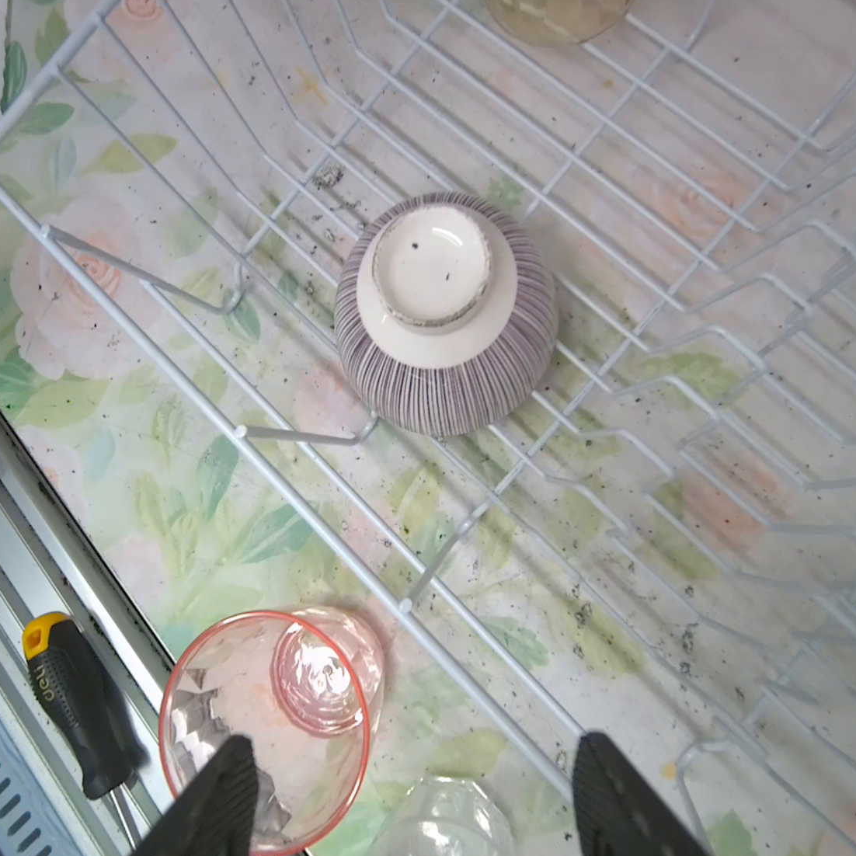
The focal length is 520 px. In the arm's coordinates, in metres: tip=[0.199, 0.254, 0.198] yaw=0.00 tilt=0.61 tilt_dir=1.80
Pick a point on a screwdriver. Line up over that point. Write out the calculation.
Screwdriver: at (74, 692)
Where the gripper would land: (461, 616)
Offset right in the picture ≈ -0.206 m
Offset up in the picture ≈ -0.038 m
Picture right, in the arm's axes = (cos(yaw), sin(yaw)) = (cos(0.00), sin(0.00)) = (1.000, 0.000)
Picture up, in the arm's axes = (-sin(yaw), cos(yaw)) = (0.000, 1.000)
Move = offset right × picture right + offset up × picture up = -0.206 × (1.000, 0.000) + (-0.038) × (0.000, 1.000) = (-0.206, -0.038) m
Target = tip + move = (0.199, 0.254) + (-0.206, -0.038) = (-0.007, 0.216) m
Distance to move = √((-0.206)² + (-0.038)²) = 0.209 m
Lined up to begin with (within 0.02 m)? 0.209 ≥ 0.02, so no
